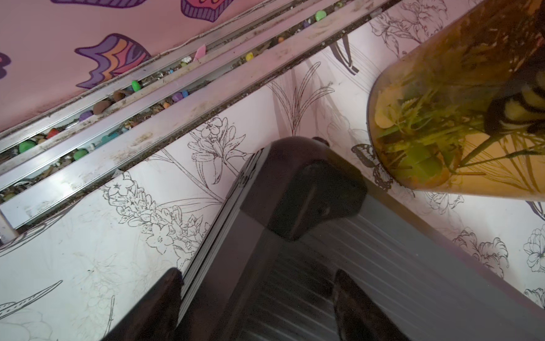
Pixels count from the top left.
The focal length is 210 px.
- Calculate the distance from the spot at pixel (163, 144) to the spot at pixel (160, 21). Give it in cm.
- Estimated: 9.8 cm.
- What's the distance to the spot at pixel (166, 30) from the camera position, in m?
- I'd estimate 0.178 m.
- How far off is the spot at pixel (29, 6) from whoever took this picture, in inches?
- It's 4.2 in away.
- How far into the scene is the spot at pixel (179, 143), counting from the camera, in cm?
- 17.1 cm.
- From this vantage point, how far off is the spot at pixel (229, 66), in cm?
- 20.3 cm, roughly.
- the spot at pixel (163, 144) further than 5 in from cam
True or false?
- true
